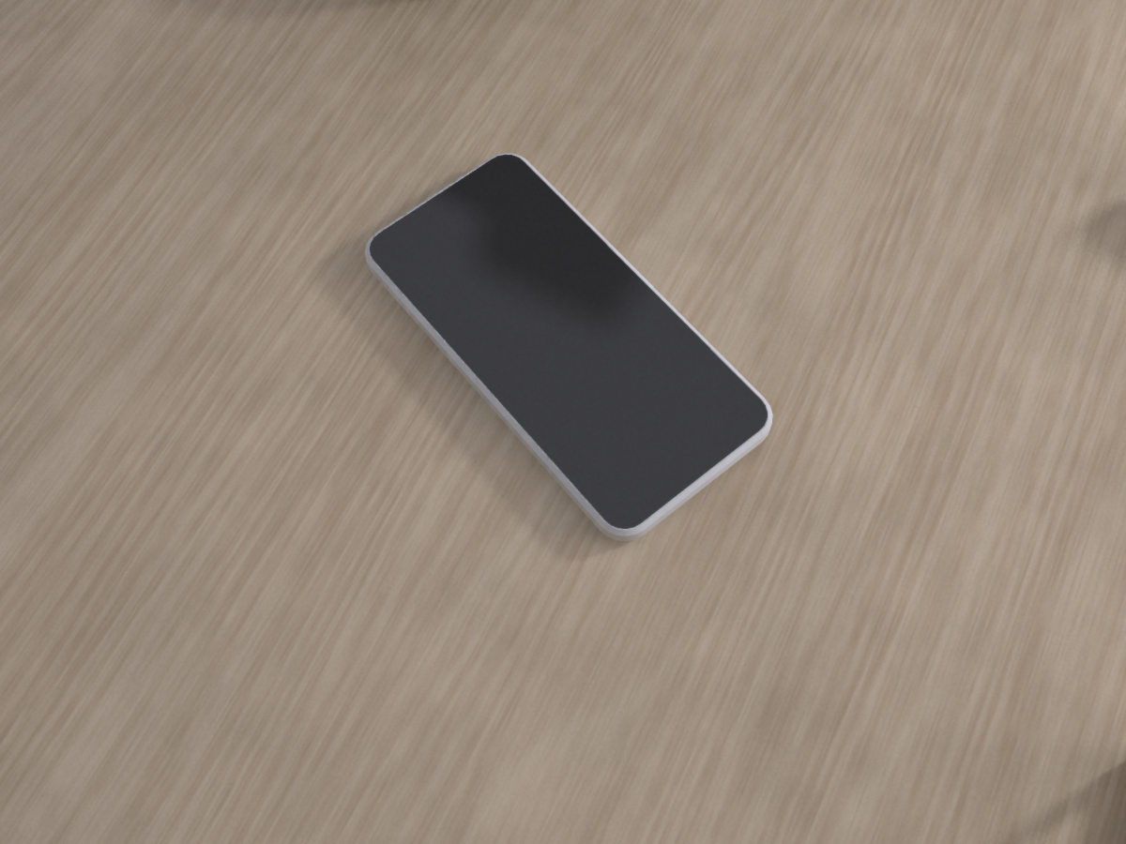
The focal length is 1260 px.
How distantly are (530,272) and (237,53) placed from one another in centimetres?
17.0

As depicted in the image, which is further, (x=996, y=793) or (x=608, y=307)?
(x=608, y=307)

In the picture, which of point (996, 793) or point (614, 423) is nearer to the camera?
point (996, 793)

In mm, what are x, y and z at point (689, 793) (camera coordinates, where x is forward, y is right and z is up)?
(393, 39, -116)

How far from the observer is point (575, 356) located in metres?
0.452

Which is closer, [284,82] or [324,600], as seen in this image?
[324,600]

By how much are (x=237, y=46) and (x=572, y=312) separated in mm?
196

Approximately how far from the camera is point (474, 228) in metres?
0.477

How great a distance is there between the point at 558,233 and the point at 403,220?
0.059 meters

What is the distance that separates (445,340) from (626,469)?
83 millimetres

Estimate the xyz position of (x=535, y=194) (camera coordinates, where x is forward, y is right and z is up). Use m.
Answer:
(0.483, -0.011, 0.087)

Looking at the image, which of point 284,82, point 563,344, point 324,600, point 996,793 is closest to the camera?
point 996,793

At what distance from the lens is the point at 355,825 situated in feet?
1.282

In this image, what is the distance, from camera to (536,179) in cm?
48.6

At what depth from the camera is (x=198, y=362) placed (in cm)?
46.4

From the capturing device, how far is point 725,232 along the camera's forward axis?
1.587 ft

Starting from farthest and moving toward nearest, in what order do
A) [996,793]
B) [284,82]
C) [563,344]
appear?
[284,82]
[563,344]
[996,793]

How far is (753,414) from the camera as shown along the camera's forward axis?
441mm

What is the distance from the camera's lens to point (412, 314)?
1.524ft

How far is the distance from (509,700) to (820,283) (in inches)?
7.63

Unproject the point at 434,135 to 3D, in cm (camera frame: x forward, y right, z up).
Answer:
(50.7, -5.2, 11.6)

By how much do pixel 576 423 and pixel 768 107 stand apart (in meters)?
0.165

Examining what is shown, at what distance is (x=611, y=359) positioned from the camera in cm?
45.1
